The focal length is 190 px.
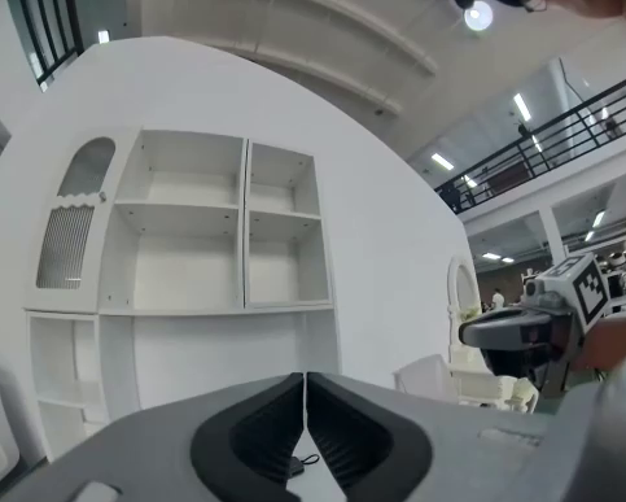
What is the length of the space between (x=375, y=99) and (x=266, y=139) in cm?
466.8

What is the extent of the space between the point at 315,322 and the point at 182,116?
1280 millimetres

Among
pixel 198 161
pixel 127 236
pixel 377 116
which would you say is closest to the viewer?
pixel 127 236

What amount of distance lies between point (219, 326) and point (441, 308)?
1.481 metres

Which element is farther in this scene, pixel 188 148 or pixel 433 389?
pixel 433 389

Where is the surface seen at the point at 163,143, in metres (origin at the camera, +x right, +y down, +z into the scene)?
(-0.568, -0.438, 0.614)

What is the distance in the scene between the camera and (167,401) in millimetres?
485

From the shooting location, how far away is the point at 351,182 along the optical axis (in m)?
1.236

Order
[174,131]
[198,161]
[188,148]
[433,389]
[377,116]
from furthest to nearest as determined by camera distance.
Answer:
[377,116], [433,389], [198,161], [188,148], [174,131]

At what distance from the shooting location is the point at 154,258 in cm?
63.5

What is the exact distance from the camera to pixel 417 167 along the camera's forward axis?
5.108m

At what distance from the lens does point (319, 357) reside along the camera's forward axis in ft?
2.238

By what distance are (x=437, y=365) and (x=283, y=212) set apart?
133.3cm

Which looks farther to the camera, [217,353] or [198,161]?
[198,161]

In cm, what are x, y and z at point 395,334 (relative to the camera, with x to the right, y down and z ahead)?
(48.3, 46.8, 101.6)

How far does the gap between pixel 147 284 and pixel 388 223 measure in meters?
1.343

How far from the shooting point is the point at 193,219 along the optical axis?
24.14 inches

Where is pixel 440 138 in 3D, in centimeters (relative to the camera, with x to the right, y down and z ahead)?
(299.6, -275.9, 399.0)

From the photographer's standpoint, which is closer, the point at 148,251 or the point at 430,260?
the point at 148,251

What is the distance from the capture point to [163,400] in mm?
480

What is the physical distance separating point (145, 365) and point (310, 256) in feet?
2.490

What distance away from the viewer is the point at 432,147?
171.48 inches

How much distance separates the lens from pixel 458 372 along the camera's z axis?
102.2cm
